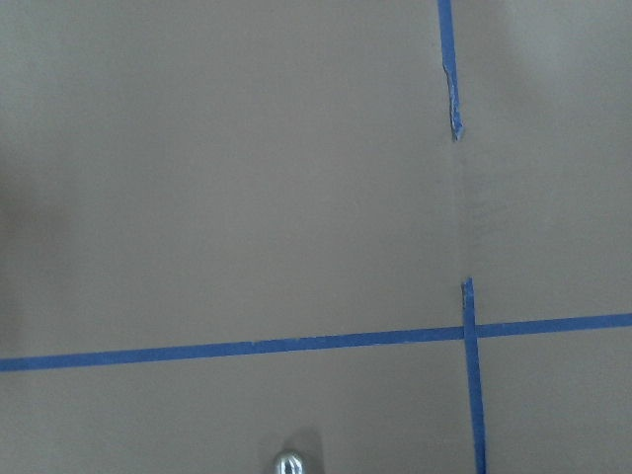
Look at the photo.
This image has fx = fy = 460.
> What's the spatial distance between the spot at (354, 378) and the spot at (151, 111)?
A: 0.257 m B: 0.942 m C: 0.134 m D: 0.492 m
A
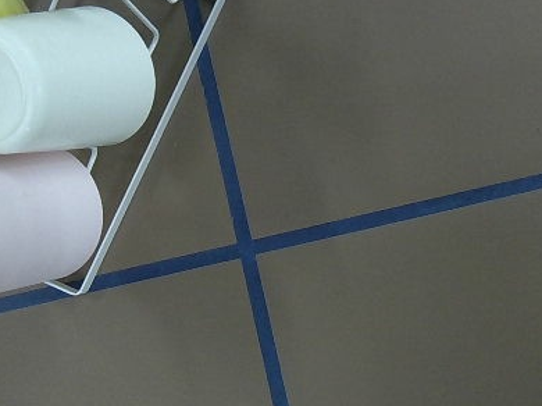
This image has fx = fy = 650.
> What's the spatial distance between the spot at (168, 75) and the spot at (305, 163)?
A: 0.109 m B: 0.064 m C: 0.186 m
A
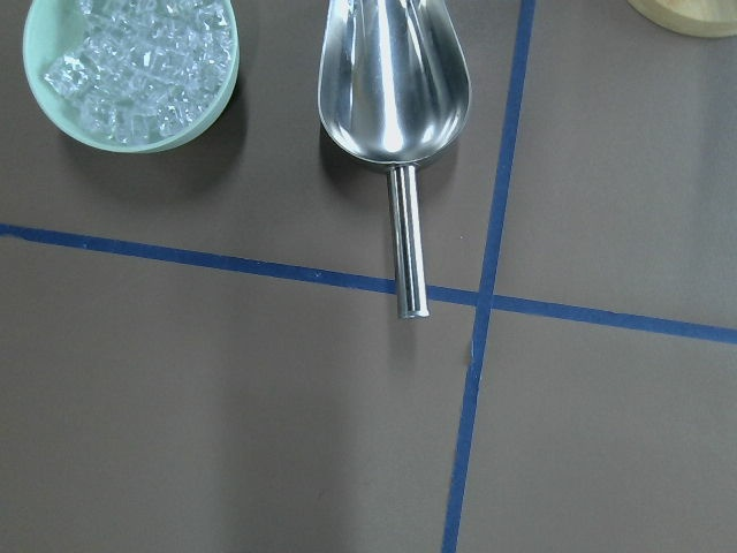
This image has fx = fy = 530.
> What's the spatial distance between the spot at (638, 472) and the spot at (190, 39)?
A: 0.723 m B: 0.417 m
B
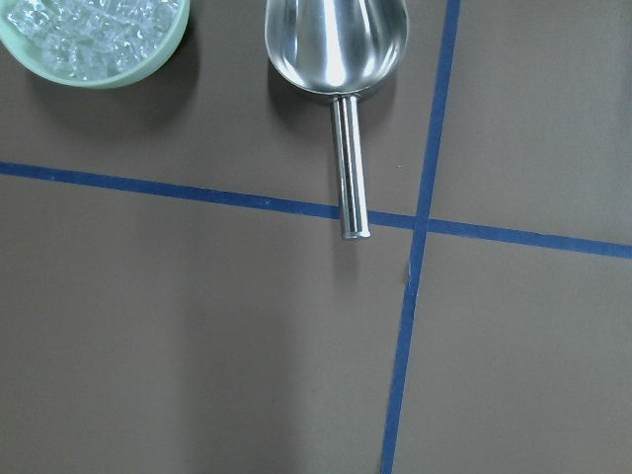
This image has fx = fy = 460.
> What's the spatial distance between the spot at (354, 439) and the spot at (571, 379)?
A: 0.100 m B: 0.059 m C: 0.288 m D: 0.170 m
D
